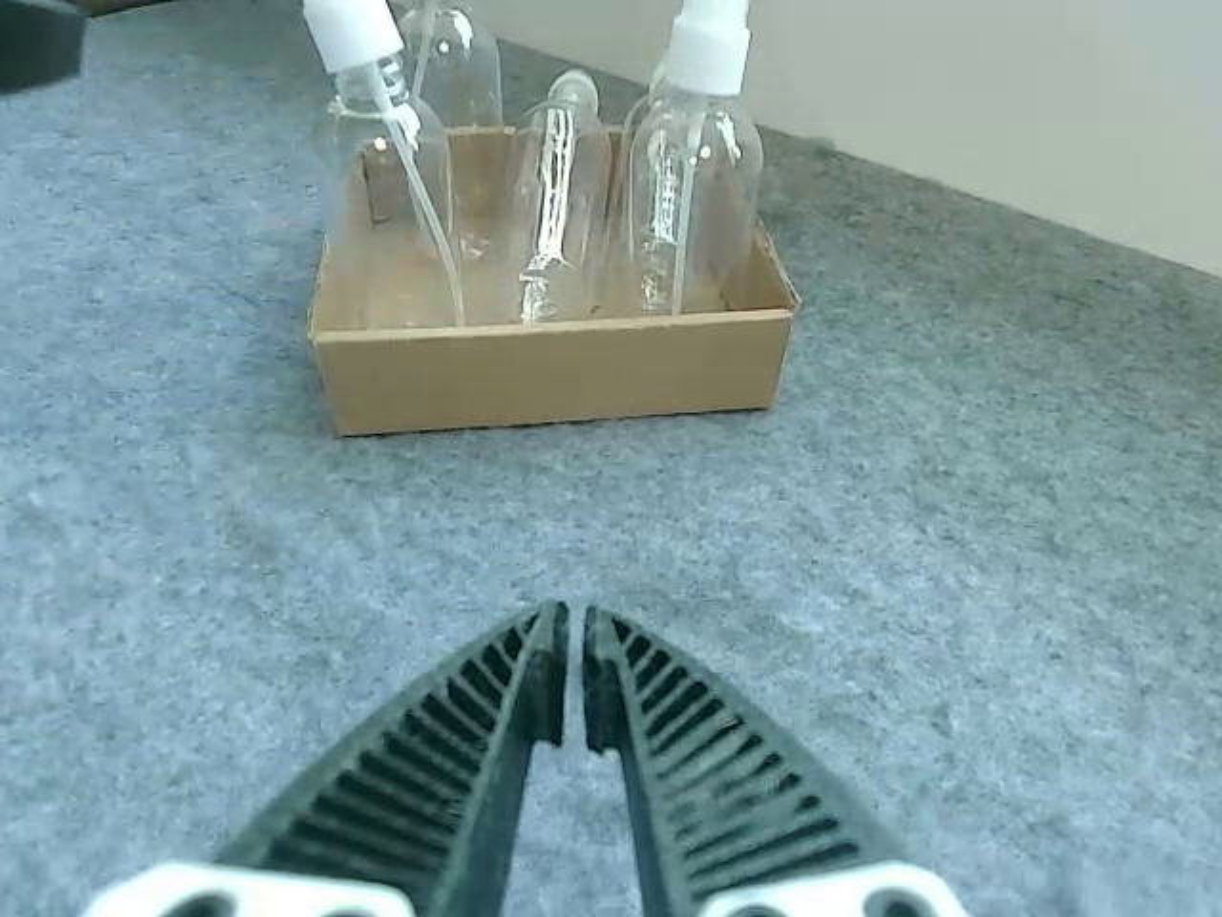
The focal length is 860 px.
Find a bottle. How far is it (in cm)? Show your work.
Pixel: (697, 151)
Edge pixels: (632, 148), (761, 165)
Apparent span = sqrt((761 - 632)^2 + (165 - 148)^2) = 130 px
Actual span ≈ 4.2 cm
Depth = focal length * actual span / apparent span = 860 * 4.2 / 130 = 27.8 cm
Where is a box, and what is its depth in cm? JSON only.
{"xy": [392, 381], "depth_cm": 27.0}
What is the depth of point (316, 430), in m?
0.288
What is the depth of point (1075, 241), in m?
0.407
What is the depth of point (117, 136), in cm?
44.0
